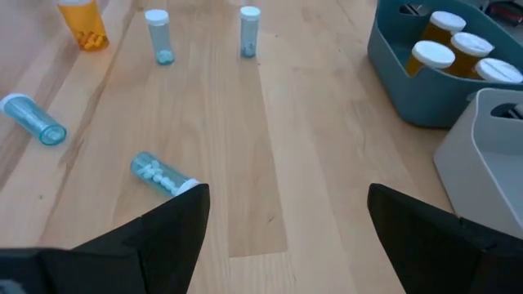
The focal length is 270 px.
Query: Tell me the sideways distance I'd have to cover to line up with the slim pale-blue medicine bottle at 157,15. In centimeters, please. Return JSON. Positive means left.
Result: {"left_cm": 13.3}
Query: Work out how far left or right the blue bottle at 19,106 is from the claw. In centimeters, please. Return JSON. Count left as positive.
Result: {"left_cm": 24.1}
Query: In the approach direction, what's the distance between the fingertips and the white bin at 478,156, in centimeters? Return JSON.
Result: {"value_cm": 10.9}
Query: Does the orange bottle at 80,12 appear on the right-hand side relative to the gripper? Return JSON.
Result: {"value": false}
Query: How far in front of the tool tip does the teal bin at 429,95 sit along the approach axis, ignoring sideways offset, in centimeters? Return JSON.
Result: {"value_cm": 18.4}
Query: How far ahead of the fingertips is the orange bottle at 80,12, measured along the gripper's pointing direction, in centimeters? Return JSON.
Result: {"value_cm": 25.6}
